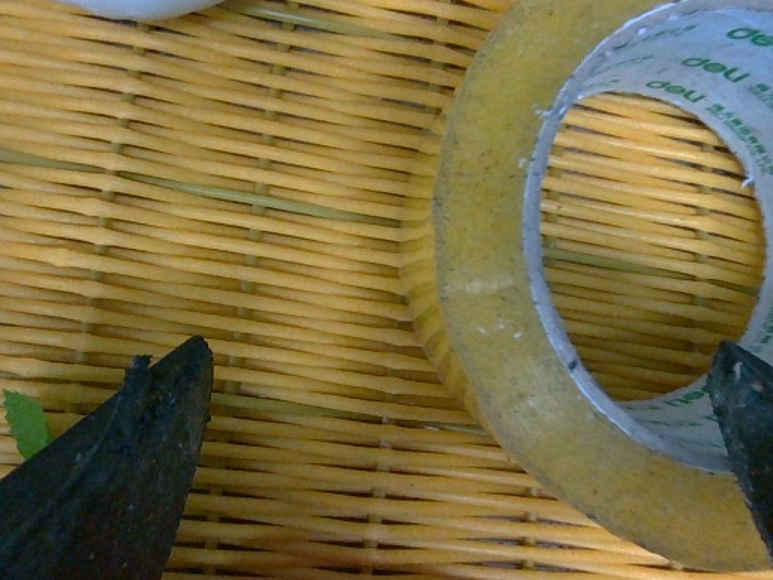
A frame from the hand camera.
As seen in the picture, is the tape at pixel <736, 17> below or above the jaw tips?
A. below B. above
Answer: B
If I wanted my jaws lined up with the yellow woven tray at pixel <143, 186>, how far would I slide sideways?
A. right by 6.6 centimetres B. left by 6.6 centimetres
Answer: B
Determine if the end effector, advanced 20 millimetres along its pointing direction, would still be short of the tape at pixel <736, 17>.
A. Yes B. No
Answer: A
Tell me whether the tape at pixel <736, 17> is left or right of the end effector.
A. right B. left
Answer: A
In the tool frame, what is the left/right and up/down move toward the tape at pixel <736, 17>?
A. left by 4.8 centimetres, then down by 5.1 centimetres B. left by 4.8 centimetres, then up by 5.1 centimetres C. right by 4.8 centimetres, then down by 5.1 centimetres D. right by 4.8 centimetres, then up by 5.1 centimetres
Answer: D
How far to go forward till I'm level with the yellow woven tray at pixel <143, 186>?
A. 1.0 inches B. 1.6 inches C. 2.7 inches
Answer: B
